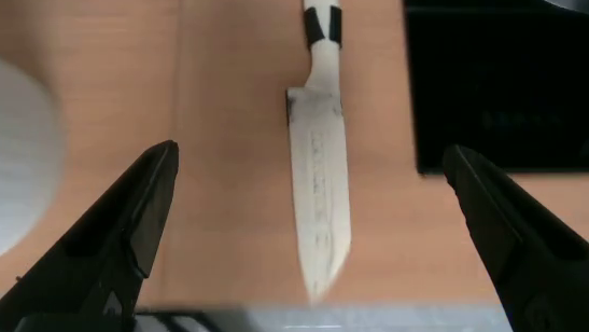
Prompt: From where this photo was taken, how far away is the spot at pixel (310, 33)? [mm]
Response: 295 millimetres

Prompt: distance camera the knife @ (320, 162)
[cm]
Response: 27 centimetres

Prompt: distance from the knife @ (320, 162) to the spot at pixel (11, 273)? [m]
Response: 0.24 metres

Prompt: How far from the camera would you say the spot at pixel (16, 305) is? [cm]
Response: 6 centimetres

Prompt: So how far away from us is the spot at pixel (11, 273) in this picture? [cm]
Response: 25 centimetres

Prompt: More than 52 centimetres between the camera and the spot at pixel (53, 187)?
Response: No

